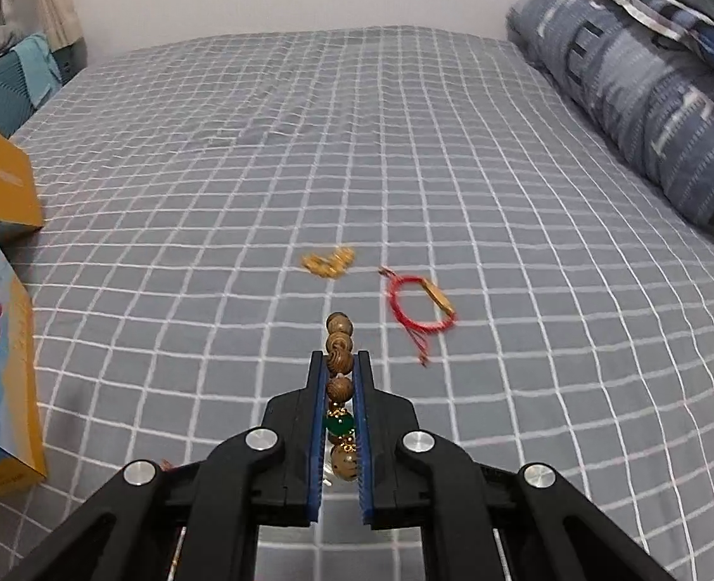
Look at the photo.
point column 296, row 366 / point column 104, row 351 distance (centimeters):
18.4
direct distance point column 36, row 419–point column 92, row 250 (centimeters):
22.9
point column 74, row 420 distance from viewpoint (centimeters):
25.5
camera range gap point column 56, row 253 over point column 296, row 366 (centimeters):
9.0
